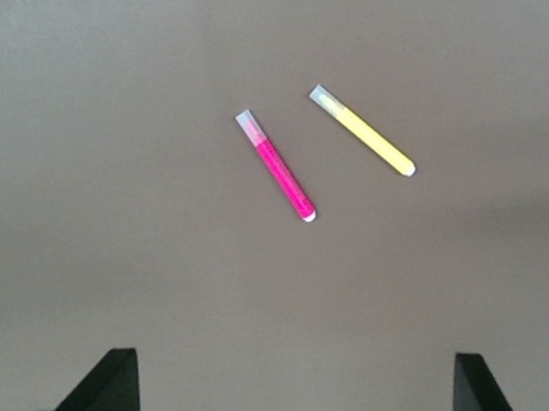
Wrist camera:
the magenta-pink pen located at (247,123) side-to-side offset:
left 7.5 centimetres
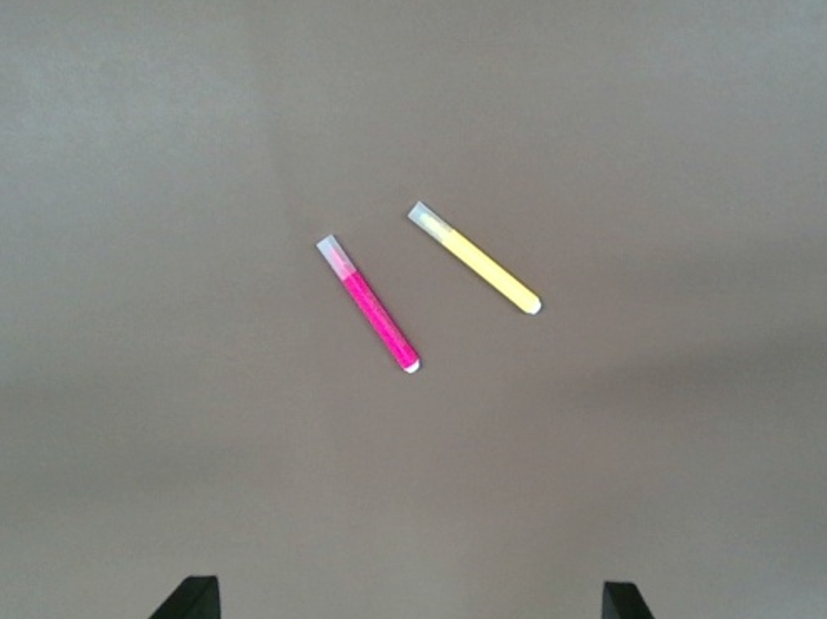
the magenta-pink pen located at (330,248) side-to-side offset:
left 9.0 centimetres
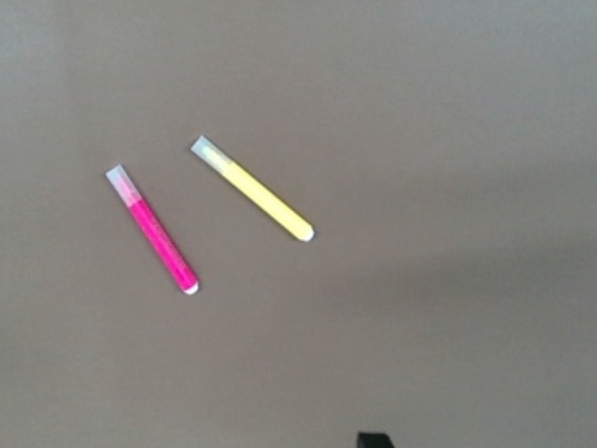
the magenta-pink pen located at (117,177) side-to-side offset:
left 7.5 centimetres
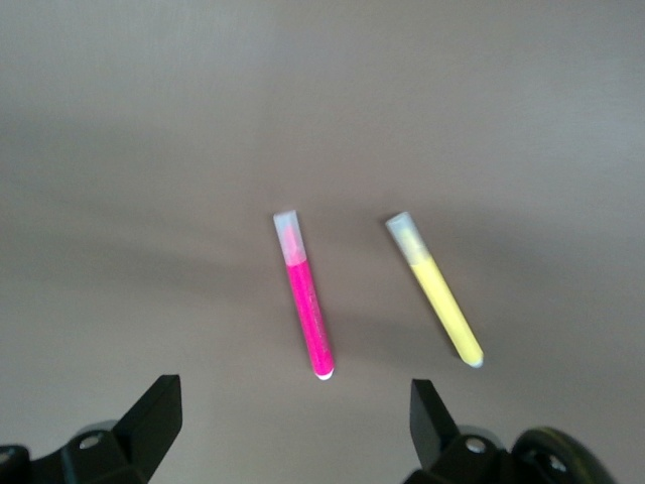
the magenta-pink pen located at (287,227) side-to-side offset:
left 1.3 centimetres
